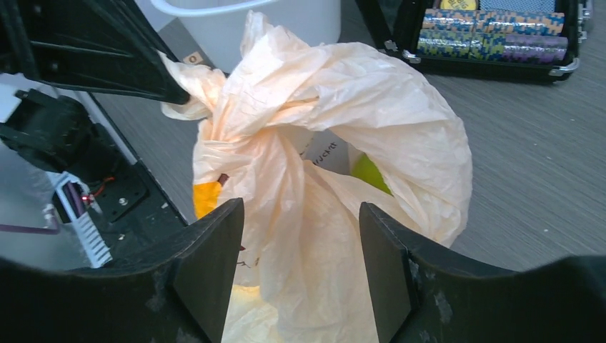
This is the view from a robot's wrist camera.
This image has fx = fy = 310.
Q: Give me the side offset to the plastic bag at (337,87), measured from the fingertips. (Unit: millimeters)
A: 19 millimeters right
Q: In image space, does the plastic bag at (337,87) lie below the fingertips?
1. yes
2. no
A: 2. no
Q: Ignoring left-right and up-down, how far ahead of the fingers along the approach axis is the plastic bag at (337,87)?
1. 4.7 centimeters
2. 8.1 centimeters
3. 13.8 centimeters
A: 1. 4.7 centimeters
